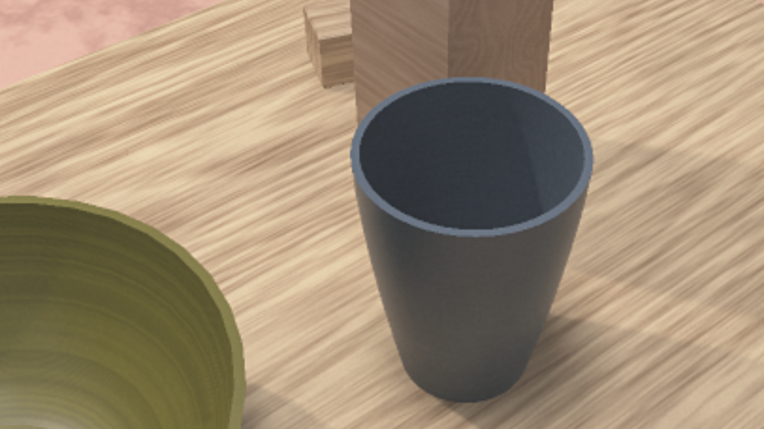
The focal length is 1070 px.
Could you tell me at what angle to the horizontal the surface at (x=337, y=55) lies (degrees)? 90 deg
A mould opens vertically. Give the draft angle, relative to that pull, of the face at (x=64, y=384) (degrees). 52 deg
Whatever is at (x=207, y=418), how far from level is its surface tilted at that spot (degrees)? 59 deg
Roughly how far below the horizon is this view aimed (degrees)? 44 deg
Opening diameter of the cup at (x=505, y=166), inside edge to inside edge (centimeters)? 6.1cm
